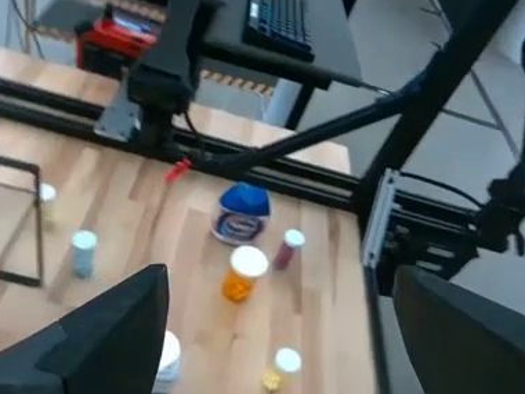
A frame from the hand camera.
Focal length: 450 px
From the viewpoint of this photo, the cap at [249, 263] is 53.9 centimeters away.
Measured sideways from the fingers, the position of the cap at [249, 263] is 0.4 centimeters left.
